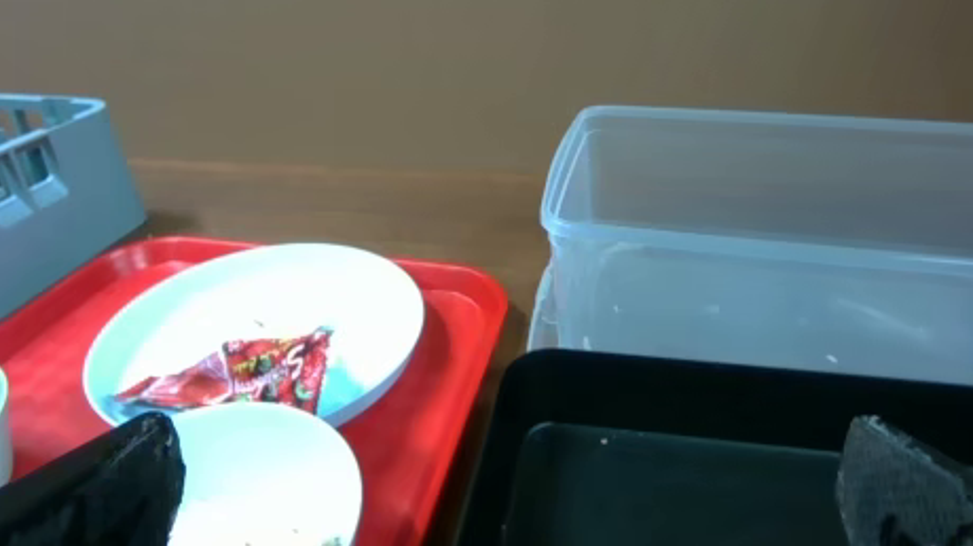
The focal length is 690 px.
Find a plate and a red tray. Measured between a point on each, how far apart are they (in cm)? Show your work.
Plate: at (284, 290), depth ≈ 45.8 cm
Red tray: at (400, 434), depth ≈ 34.3 cm
Gap in the image plane ≈ 11.1 cm
Depth gap = 45.8 - 34.3 = 11.5 cm
Distance = √(gap in the image plane² + depth gap²) = √(11.1² + 11.5²) = 16.0 cm
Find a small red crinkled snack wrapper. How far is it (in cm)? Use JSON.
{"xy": [259, 369], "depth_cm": 33.1}
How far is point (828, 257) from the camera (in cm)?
31.1
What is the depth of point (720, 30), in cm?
55.9
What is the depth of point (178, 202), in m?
0.596
